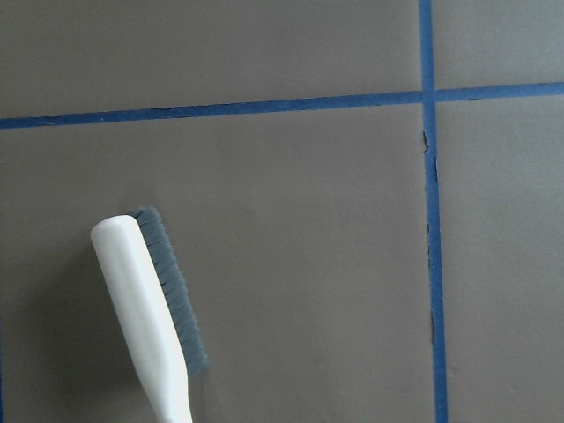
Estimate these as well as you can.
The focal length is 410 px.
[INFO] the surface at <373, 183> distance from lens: 34.1 centimeters
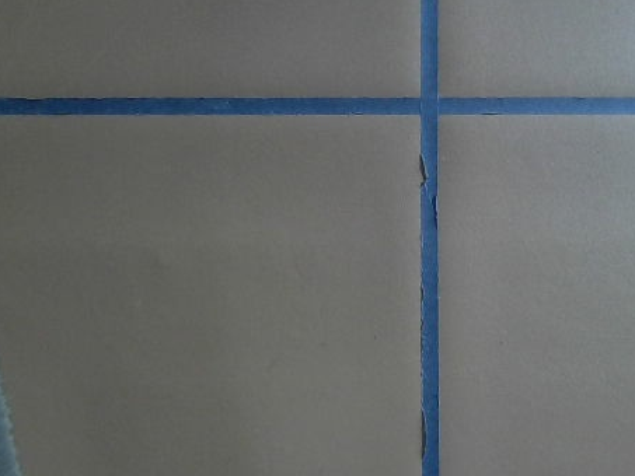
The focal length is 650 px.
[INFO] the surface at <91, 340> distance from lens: 37.1 centimeters
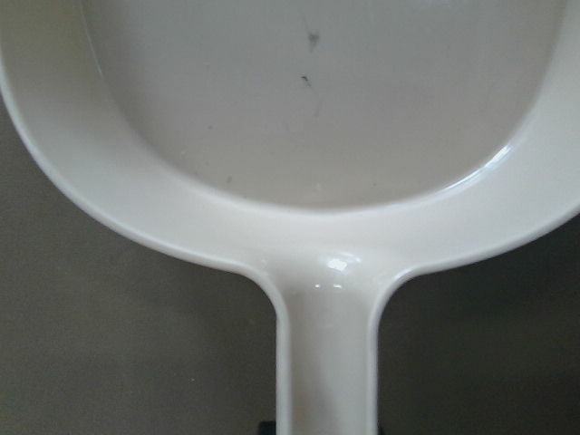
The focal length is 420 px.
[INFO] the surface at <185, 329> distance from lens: 19.5 centimeters
